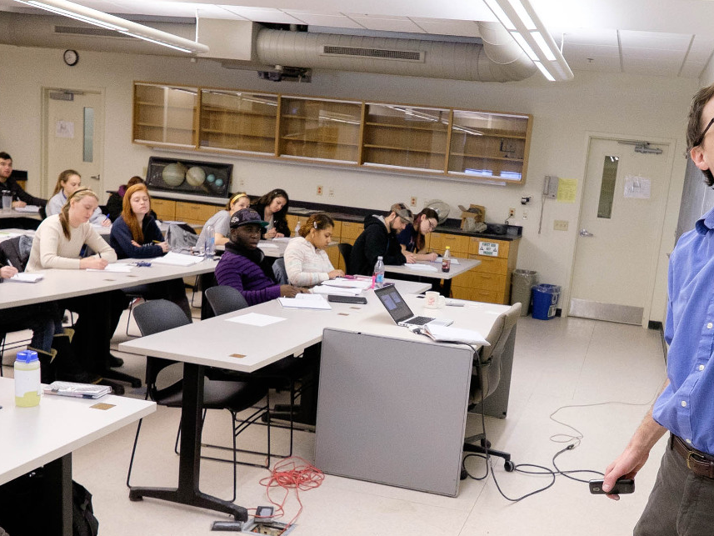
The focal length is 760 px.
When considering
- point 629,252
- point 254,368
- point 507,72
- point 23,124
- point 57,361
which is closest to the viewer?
point 254,368

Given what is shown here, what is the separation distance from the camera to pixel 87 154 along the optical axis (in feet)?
36.0

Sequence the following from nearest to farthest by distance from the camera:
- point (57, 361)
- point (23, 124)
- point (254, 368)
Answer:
point (254, 368), point (57, 361), point (23, 124)

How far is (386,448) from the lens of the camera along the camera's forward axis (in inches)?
151

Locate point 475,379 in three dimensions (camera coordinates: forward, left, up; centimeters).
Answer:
(398, -64, -60)

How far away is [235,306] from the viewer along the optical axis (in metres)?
4.55

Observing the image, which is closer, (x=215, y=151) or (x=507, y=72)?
(x=507, y=72)

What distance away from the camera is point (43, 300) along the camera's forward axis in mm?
4451

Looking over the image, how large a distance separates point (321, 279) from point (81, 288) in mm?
1625

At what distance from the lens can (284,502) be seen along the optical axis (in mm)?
3613

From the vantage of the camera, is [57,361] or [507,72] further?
[507,72]

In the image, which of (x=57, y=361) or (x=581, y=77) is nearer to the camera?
(x=57, y=361)

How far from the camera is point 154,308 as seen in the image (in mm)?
3922

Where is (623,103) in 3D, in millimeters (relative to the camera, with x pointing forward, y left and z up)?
(8817, -3191, 1964)

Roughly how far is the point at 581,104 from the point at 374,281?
4661 mm

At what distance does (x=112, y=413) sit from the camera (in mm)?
2512

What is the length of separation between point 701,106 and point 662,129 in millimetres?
7909

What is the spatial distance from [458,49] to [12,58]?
667cm

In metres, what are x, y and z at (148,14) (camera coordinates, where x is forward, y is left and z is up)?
(8.89, 2.31, 2.84)

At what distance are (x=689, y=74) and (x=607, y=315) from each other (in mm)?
3013

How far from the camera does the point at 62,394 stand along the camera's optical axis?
2.68 meters

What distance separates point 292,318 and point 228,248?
1.25 meters

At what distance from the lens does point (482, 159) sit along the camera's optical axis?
364 inches
